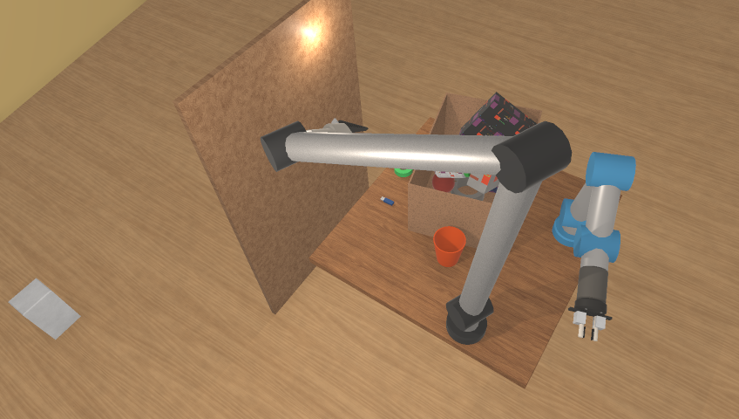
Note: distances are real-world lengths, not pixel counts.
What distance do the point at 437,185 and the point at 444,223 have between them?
0.456 feet

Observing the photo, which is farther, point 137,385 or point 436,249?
point 137,385

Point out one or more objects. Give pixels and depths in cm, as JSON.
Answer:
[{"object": "cup", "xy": [449, 243], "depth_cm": 152.1}]

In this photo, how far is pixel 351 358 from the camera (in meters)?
2.124

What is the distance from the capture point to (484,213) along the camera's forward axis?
1.399 meters

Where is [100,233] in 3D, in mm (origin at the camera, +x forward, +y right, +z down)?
(2598, -1356, 121)

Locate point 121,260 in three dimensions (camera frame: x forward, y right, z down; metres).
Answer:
(2.490, -1.199, 0.246)

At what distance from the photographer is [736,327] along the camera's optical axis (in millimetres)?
2103

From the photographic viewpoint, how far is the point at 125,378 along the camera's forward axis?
2132 millimetres

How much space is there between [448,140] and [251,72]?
33.00 inches

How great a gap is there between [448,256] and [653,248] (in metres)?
1.410

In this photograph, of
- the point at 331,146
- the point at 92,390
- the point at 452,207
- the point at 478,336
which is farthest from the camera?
the point at 92,390

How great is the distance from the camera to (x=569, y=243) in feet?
4.946

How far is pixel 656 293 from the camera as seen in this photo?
7.269ft

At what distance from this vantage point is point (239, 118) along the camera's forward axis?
1525mm

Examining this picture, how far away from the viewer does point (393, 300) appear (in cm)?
145.1

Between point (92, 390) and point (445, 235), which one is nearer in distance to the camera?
point (445, 235)

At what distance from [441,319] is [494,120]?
607 mm
